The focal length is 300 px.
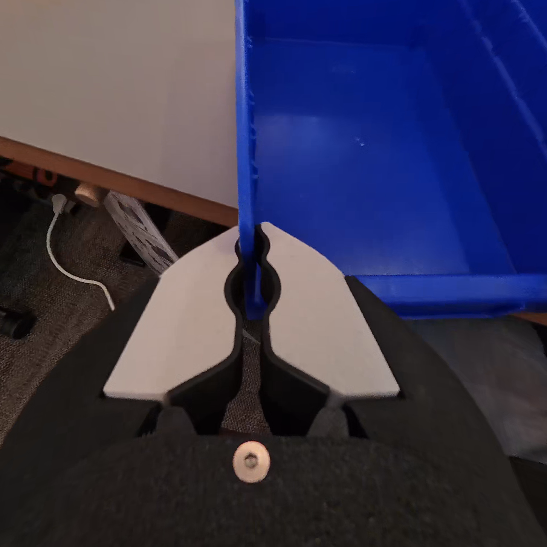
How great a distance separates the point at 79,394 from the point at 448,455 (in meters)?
0.071

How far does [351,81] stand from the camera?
0.275 m

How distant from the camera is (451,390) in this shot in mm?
68

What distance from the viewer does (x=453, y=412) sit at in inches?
2.53

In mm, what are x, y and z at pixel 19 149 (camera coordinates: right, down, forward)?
(-201, -99, 220)

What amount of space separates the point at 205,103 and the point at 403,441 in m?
0.274

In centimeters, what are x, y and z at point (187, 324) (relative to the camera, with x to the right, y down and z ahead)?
(-2.3, 1.3, 7.9)

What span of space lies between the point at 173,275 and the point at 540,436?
34.8 cm

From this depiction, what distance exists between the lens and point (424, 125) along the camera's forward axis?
265 mm

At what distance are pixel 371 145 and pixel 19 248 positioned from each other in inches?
40.68

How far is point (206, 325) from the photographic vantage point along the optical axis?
7.9cm

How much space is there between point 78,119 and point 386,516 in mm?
294

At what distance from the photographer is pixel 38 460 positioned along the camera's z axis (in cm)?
5.3

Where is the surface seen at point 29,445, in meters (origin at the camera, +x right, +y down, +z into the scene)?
(-0.044, 0.031, 0.055)

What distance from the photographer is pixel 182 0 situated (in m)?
0.293

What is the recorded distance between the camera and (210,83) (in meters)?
0.258

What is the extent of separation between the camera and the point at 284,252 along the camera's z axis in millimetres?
107

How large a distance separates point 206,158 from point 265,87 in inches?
3.74
